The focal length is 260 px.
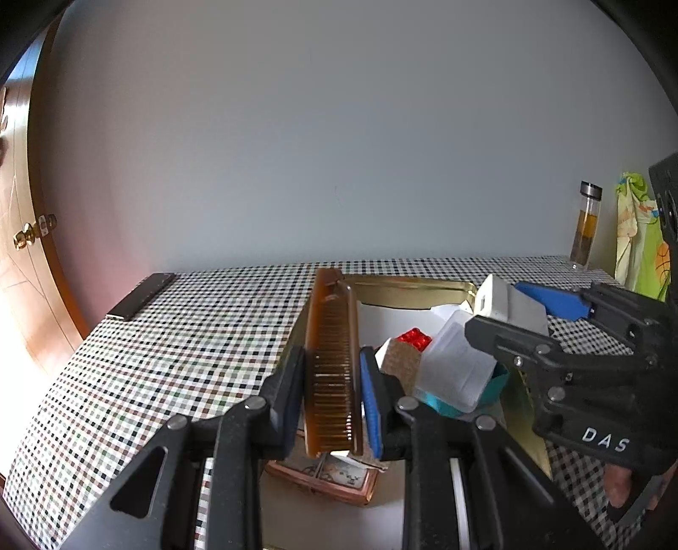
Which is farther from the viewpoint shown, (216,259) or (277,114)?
(216,259)

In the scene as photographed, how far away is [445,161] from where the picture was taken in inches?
15.41

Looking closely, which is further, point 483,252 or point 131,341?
point 483,252

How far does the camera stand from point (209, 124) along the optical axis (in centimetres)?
35.4

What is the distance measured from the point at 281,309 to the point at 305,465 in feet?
0.75

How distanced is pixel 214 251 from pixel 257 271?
111 millimetres

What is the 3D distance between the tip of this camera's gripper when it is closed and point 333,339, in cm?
1.4

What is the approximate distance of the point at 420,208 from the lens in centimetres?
43.9

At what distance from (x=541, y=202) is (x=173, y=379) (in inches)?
28.41

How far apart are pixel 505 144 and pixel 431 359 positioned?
0.47m

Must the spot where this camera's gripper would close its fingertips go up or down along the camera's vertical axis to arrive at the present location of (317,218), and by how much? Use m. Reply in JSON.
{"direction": "up", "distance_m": 0.158}

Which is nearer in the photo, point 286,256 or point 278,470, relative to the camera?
point 278,470

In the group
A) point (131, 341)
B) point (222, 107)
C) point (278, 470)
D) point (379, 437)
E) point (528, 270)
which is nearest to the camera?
point (379, 437)

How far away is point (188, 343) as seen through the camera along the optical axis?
0.28 m

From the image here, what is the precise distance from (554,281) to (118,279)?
1.00 meters

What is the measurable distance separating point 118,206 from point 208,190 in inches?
9.96

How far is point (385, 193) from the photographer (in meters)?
0.43

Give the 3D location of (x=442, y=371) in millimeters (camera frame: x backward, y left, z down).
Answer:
(-152, -71, 54)

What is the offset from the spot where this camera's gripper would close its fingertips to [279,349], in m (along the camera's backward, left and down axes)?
(-0.144, 0.058, 0.032)

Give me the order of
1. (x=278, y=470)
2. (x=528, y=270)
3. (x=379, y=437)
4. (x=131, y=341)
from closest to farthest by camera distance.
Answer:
(x=379, y=437), (x=278, y=470), (x=131, y=341), (x=528, y=270)

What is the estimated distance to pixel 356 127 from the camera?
368mm

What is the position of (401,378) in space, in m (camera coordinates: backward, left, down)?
(-0.136, -0.038, 0.050)

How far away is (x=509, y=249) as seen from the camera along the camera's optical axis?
471 millimetres

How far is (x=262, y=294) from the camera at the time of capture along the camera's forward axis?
381 millimetres

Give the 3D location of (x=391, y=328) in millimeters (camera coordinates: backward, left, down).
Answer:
(-287, -66, 46)

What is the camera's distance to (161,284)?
1.342 ft

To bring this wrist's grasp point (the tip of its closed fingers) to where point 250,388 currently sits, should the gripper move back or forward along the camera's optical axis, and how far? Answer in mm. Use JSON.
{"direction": "forward", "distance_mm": 95}
